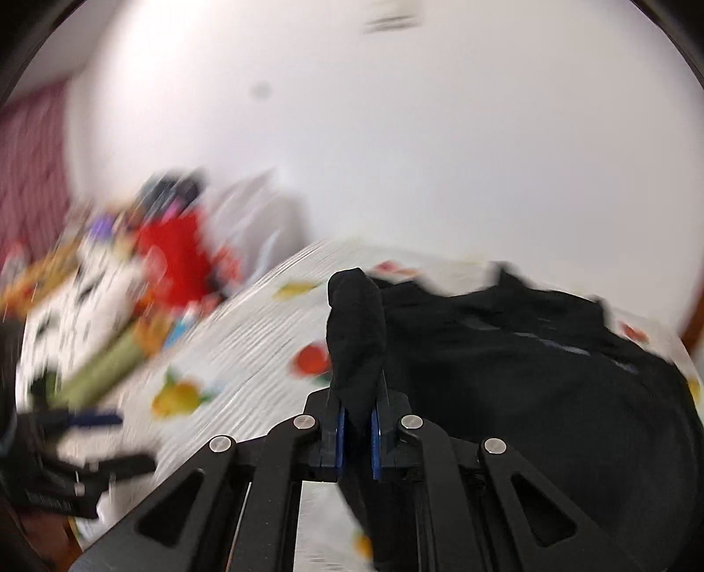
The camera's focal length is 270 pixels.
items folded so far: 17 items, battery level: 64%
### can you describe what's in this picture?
a black gripper is pinching part of a dark garment laid on a white surface with colourful fruit-like patterns, with a blurry pile of items and a plain wall behind it.

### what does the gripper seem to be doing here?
it seems to be handling a dark piece of clothing, maybe to fold or straighten it.

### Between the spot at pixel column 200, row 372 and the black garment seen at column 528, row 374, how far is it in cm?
37.5 cm

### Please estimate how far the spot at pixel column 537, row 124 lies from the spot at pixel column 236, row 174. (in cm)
75.9 cm

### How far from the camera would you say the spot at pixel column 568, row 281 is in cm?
42.9 cm

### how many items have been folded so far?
17 items have been folded so far.

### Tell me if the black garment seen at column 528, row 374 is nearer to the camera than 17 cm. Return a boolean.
false

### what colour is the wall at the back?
the wall is white.

